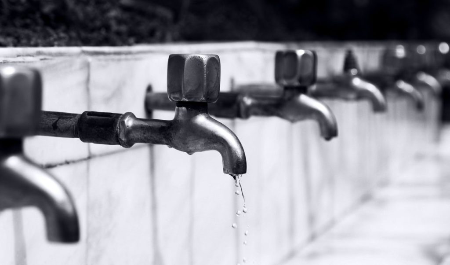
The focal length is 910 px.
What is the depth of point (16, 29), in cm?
98.7
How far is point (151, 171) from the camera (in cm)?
92.3
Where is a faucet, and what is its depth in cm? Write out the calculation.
Position in the image: (170, 133)
Opposite edges: (38, 130), (227, 128)
Size in the image = √((227 - 38)² + (130 - 128)²) = 189 px
Real size ≈ 15.1 cm
Depth = focal length · real size / size in the image = 910 · 15.1 / 189 = 72.7 cm
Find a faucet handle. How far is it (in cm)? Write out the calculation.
Position in the image: (193, 77)
Opposite edges: (167, 77), (220, 78)
Size in the image = √((220 - 167)² + (78 - 77)²) = 53 px
Real size ≈ 4.3 cm
Depth = focal length · real size / size in the image = 910 · 4.3 / 53 = 73.8 cm
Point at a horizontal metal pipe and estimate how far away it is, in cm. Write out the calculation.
Position in the image: (58, 124)
Opposite edges: (39, 124), (76, 125)
Size in the image = √((76 - 39)² + (125 - 124)²) = 37 px
Real size ≈ 2.9 cm
Depth = focal length · real size / size in the image = 910 · 2.9 / 37 = 71.3 cm
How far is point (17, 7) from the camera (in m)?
1.022
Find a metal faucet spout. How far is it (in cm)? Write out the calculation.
Position in the image: (187, 134)
Opposite edges: (120, 118), (242, 148)
Size in the image = √((242 - 120)² + (148 - 118)²) = 126 px
Real size ≈ 10.0 cm
Depth = focal length · real size / size in the image = 910 · 10.0 / 126 = 72.2 cm
